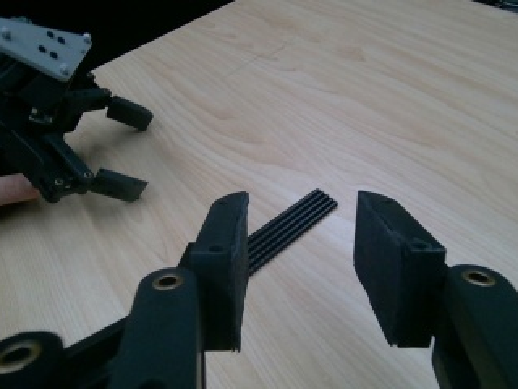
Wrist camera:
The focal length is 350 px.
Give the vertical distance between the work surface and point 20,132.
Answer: 0.08 m.
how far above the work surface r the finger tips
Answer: 0.14 m.
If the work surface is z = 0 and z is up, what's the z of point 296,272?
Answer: 0.00 m.
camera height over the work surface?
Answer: 0.23 m.
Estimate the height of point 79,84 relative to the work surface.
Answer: 0.06 m.
